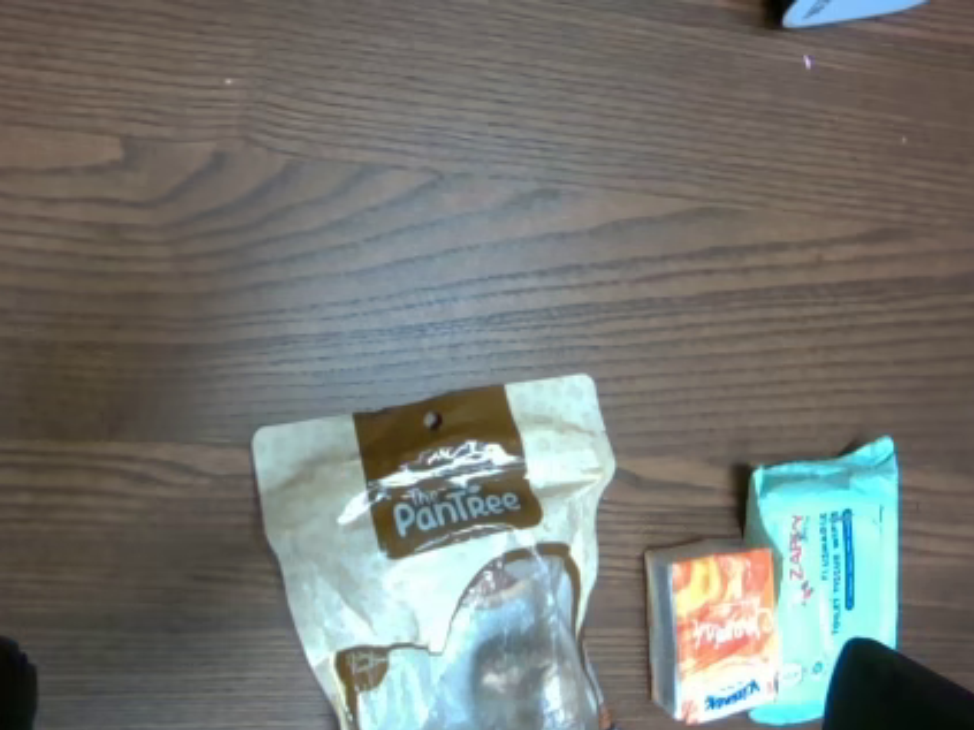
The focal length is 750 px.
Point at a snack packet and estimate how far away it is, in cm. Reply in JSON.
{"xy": [427, 496], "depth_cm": 30.8}
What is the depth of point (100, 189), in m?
0.298
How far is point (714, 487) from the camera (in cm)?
35.9
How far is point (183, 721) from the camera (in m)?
0.316
